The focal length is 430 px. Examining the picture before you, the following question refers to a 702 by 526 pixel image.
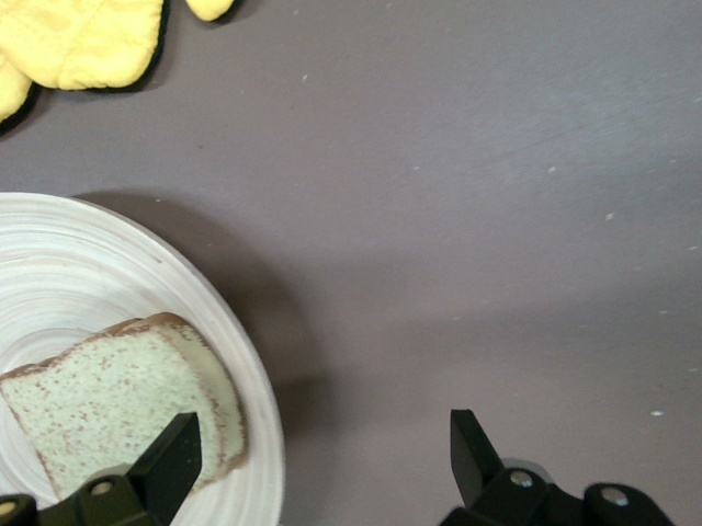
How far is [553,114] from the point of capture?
237 millimetres

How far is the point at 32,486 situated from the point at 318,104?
323 mm

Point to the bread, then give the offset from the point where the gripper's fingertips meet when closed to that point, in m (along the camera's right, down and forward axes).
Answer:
[121, 401], offset (-0.122, 0.018, 0.076)

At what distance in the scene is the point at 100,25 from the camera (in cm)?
24.6

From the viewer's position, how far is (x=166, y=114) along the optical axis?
26.3cm

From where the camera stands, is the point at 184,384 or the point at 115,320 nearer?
the point at 184,384

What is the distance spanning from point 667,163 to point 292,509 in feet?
1.02

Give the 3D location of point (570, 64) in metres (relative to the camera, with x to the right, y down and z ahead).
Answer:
(0.121, -0.112, 0.233)

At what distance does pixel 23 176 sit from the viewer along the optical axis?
27.9 cm

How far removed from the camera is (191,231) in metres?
0.27

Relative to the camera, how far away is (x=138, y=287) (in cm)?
24.5

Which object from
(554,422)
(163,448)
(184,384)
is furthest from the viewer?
(554,422)

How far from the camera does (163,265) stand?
0.750 ft

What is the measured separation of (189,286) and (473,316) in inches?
6.46

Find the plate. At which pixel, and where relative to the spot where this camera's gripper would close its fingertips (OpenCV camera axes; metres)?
(253, 361), offset (-0.042, -0.008, 0.063)

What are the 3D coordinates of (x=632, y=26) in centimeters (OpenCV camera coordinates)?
(15.1, -12.9, 22.8)

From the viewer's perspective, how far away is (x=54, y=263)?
251 mm

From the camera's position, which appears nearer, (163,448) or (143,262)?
(163,448)

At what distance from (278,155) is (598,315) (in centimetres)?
21.3
